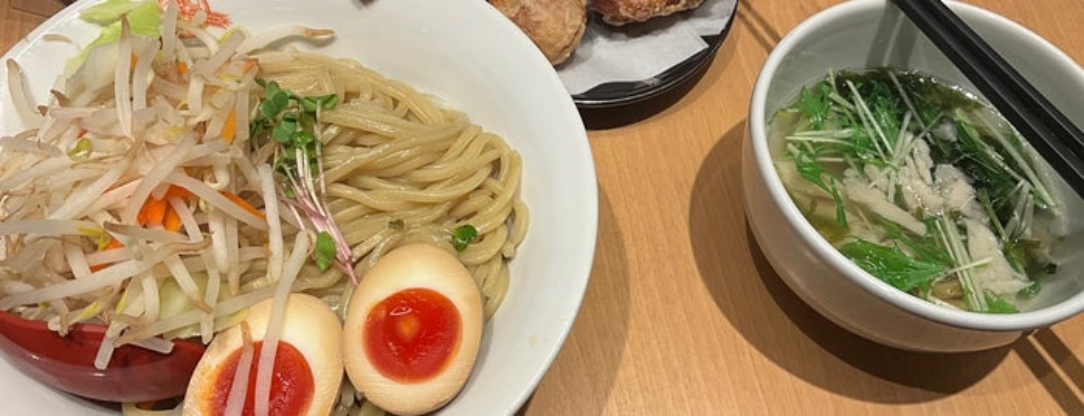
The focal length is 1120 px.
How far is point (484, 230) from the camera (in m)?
0.40
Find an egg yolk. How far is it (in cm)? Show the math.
Location: (411, 334)
Opposite edges: (371, 362), (455, 306)
Apparent size = sqrt((455 - 371)^2 + (362 - 306)^2) = 101 px
Physical size: about 3.2 cm
Depth = focal length * physical size / apparent size = 1120 * 3.2 / 101 = 35.5 cm
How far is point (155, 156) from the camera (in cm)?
37.7
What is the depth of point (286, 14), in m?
0.43
